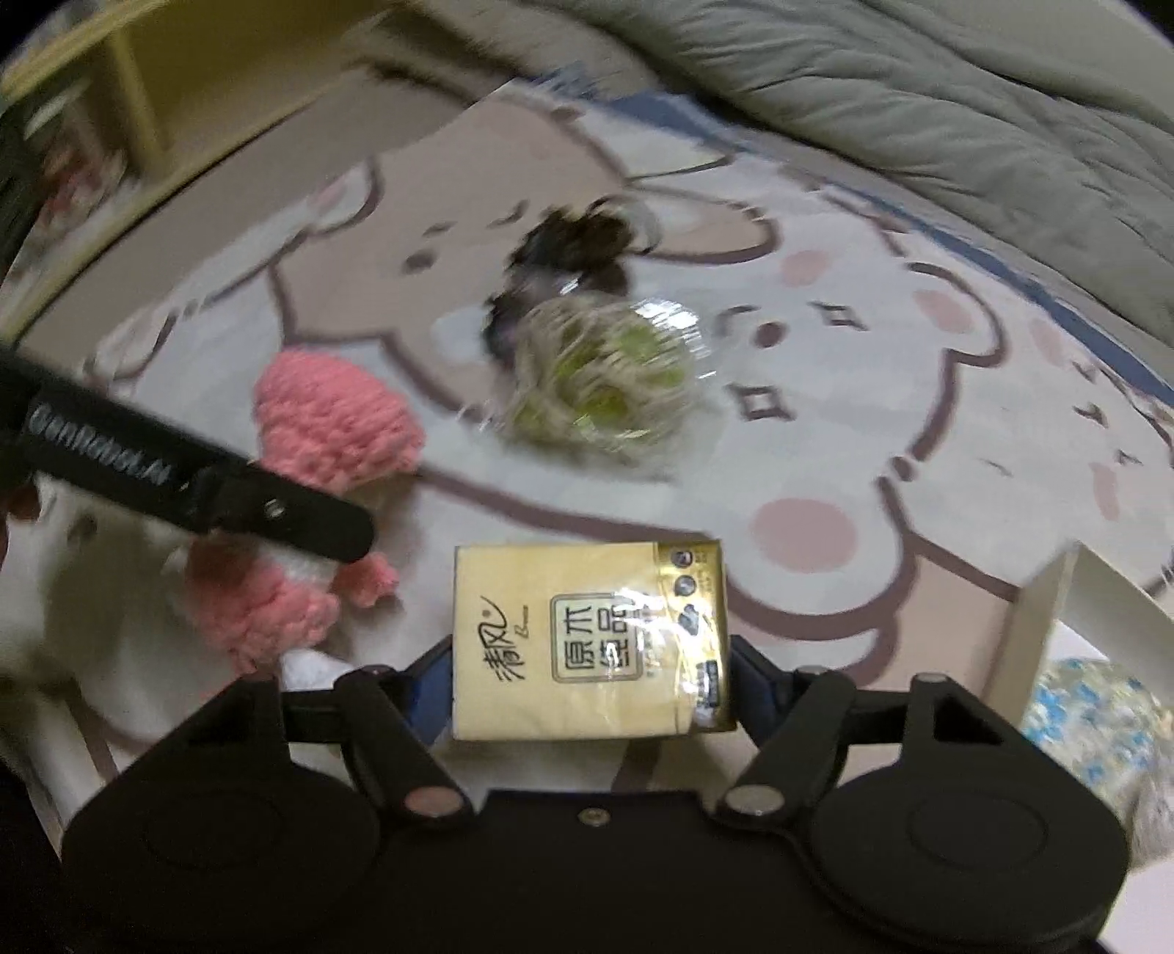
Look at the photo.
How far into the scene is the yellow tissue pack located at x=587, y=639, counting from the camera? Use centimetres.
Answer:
About 12.0 cm from the camera.
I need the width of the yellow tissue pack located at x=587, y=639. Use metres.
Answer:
0.063 m, roughly.
